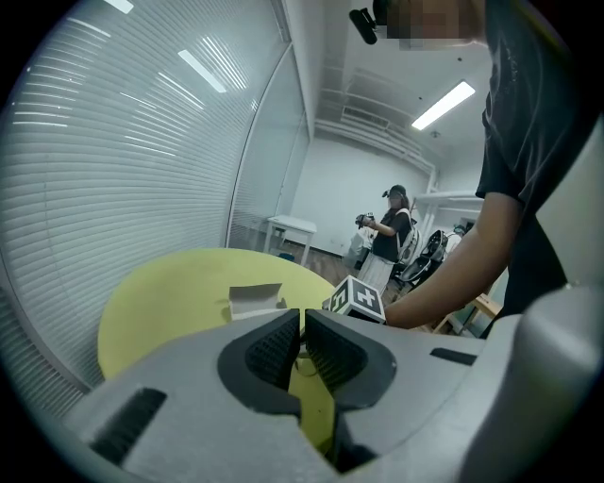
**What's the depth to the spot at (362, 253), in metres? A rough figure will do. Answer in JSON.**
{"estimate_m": 2.93}

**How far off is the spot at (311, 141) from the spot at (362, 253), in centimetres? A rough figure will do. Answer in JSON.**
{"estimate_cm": 275}

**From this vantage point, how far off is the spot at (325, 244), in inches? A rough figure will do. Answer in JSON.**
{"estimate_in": 135}

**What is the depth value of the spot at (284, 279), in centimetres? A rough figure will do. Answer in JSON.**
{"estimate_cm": 59}

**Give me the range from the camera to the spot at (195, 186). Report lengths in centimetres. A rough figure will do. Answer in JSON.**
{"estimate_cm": 58}

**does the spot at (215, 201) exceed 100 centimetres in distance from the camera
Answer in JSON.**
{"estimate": false}

